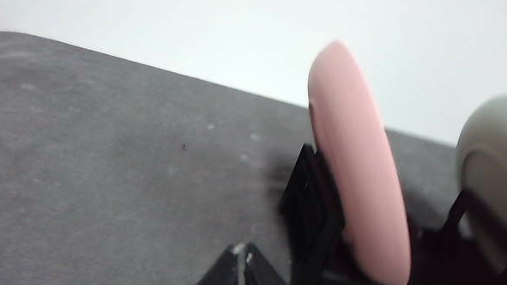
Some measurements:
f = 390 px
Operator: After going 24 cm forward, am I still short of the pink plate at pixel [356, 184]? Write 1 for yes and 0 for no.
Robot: 0
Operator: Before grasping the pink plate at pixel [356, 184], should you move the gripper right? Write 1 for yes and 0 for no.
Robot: 1
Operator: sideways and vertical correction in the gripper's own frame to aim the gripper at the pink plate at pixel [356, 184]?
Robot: 7.0 cm to the right; 2.6 cm down
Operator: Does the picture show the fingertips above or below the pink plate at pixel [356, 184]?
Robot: below
